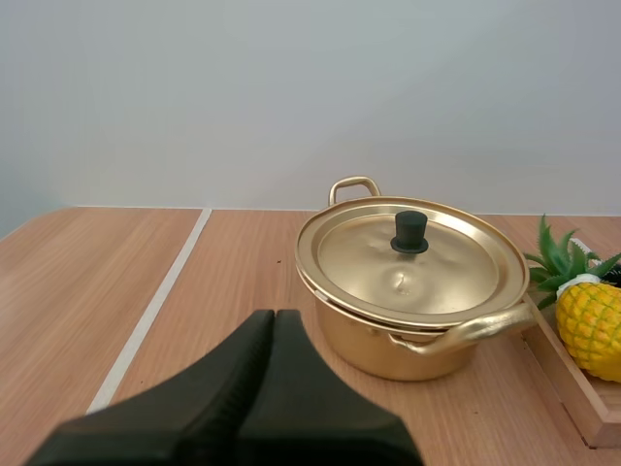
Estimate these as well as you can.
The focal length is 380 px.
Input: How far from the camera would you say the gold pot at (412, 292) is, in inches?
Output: 9.7 in
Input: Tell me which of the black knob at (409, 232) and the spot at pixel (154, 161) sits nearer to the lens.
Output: the black knob at (409, 232)
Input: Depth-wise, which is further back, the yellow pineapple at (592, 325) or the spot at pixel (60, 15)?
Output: the spot at pixel (60, 15)
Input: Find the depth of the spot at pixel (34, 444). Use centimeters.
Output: 23.0 cm
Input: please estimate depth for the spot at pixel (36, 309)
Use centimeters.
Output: 33.3 cm
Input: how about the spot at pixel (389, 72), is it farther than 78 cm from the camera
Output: nope
